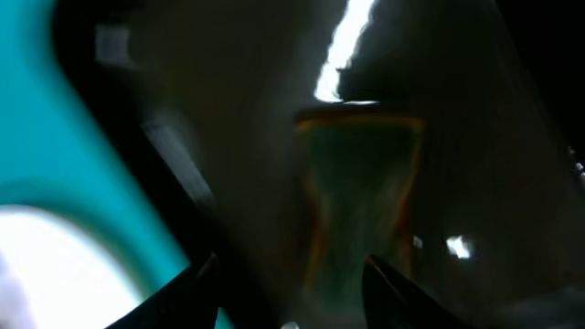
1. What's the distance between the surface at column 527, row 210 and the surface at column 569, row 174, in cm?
2
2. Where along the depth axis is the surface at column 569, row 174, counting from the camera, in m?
0.13
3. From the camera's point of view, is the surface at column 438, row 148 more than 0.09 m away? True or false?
true
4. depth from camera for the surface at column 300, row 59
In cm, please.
14
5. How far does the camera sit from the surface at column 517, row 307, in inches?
6
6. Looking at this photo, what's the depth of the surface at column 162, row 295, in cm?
7
